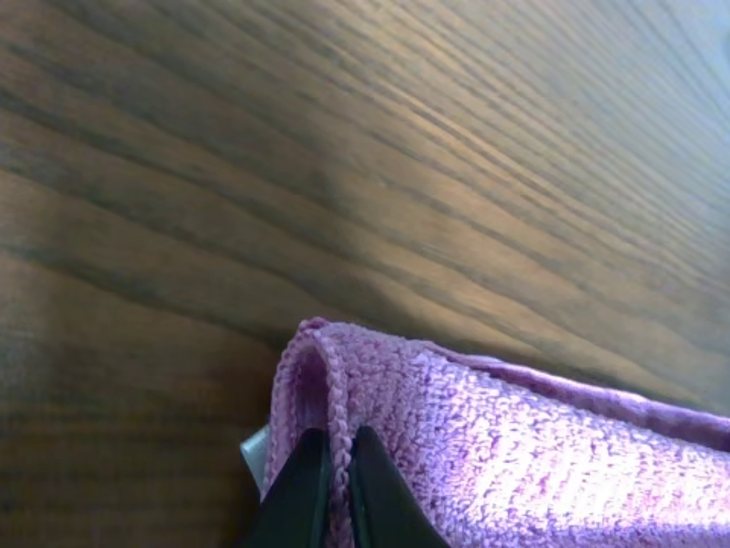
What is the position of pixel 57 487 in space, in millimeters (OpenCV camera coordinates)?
(-54, 37, 81)

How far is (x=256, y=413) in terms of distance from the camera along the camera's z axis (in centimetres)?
10.7

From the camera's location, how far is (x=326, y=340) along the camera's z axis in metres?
0.110

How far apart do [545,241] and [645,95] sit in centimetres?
13.0

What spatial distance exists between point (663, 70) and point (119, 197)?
294 millimetres

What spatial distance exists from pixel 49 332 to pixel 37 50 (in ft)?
0.169

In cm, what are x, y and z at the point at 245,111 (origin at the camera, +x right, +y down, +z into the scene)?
(-2.8, -3.7, 11.2)

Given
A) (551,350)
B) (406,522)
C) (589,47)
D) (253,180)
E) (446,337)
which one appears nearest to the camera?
(406,522)

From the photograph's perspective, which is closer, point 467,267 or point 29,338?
point 29,338

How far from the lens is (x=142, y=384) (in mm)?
92

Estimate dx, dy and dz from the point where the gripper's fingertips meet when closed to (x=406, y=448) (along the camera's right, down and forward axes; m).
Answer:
(0.018, 0.010, 0.030)

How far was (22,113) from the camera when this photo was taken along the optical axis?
0.273 ft

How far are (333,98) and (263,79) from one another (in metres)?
0.021

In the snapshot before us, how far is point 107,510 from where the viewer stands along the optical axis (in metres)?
0.086

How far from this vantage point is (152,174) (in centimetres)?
9.7

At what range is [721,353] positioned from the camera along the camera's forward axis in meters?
0.289

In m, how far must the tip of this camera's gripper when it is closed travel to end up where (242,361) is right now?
0.026

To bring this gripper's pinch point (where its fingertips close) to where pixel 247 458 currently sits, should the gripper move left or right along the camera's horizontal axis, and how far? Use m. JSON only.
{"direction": "left", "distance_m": 0.018}

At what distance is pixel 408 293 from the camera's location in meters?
0.140

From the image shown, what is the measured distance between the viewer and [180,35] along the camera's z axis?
104 mm

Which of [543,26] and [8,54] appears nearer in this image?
[8,54]

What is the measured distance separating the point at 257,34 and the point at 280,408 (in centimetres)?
8.7

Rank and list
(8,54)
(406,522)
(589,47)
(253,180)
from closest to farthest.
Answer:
(406,522)
(8,54)
(253,180)
(589,47)

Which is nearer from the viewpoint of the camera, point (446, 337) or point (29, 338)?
point (29, 338)

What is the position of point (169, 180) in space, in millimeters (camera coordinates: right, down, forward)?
(-40, -19, 99)

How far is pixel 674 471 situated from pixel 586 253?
85mm

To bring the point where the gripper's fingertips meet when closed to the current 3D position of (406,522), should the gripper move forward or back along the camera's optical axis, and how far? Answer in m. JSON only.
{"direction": "back", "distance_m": 0.033}
